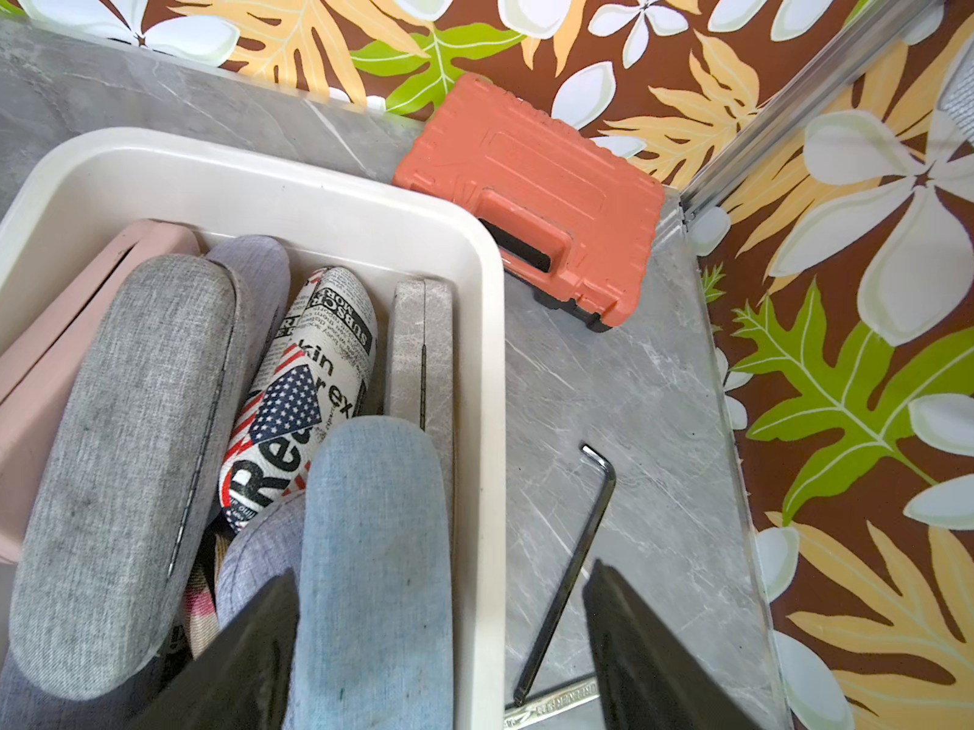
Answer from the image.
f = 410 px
Query: Using the camera on my hand, how far up or down is the storage box at pixel column 119, row 176 from where I point?
Result: Up 0.075m.
Query: How far in the gripper's pointing direction does the storage box at pixel column 119, row 176 lie beyond the fingertips?
Result: About 0.161m.
Query: How much lateral travel brings the tool tip in line with the storage box at pixel column 119, row 176?
Result: Left 0.160m.
